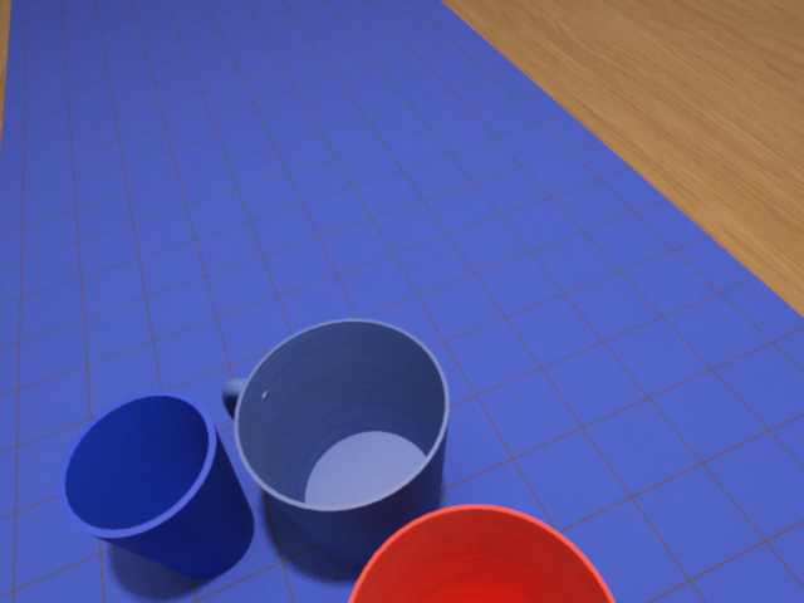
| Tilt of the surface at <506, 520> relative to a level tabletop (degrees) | 87 |
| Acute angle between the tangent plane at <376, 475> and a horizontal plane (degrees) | 0 |
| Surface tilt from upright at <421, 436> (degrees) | 5 |
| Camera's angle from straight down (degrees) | 40 |
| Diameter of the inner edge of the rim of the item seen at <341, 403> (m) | 0.088 |
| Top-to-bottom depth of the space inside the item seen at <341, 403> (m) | 0.094 |
